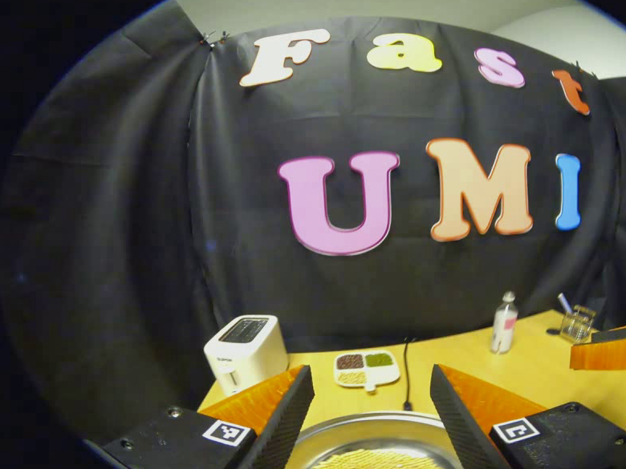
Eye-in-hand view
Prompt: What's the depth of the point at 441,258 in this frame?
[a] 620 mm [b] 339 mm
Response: [a] 620 mm

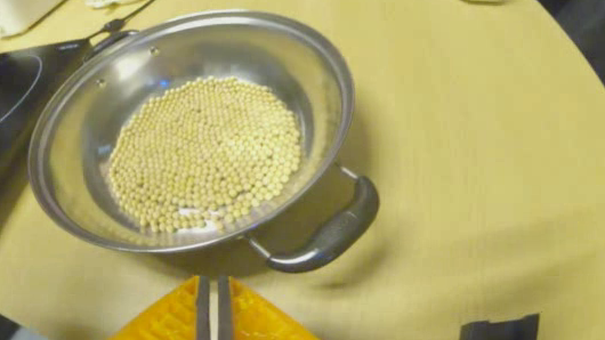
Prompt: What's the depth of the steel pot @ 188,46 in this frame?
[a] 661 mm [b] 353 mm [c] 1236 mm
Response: [b] 353 mm

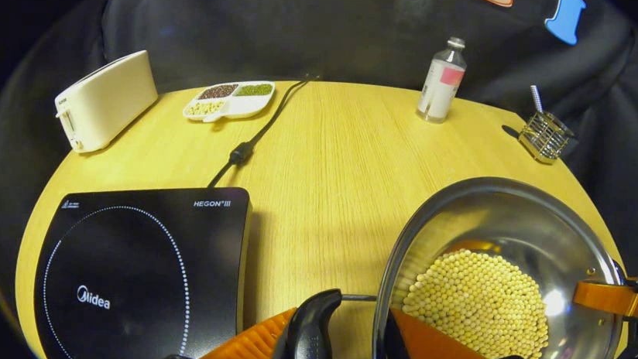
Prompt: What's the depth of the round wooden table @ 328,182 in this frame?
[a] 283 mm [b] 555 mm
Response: [a] 283 mm

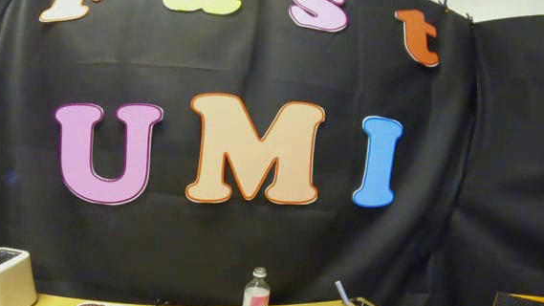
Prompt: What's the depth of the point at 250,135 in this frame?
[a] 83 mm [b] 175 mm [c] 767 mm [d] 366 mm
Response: [c] 767 mm

